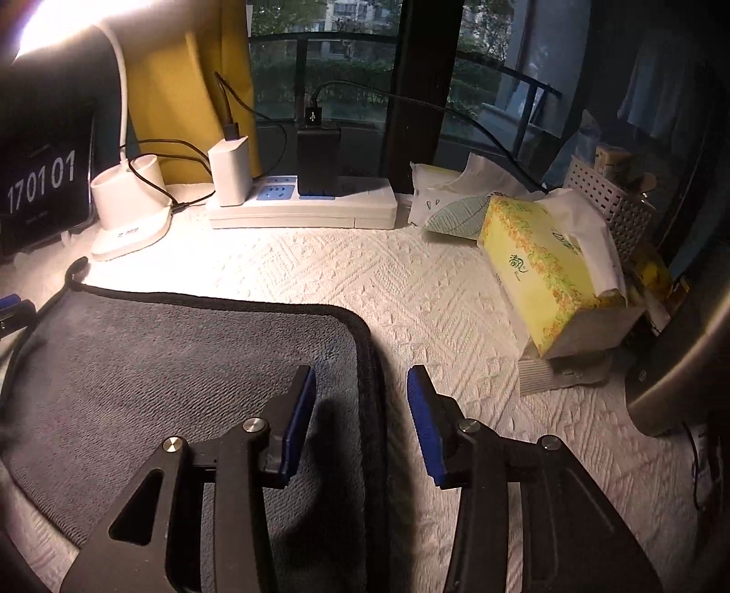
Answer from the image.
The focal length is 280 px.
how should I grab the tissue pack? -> Grip the sides gently, don't crush it
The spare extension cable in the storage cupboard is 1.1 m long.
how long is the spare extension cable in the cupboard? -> The spare extension cable is 1.1 m long.
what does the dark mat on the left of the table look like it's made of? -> It looks like a soft, fuzzy fabric with a black edge trim.
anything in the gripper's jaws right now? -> No, they're open and empty
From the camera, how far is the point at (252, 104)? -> ~24.3 centimetres.
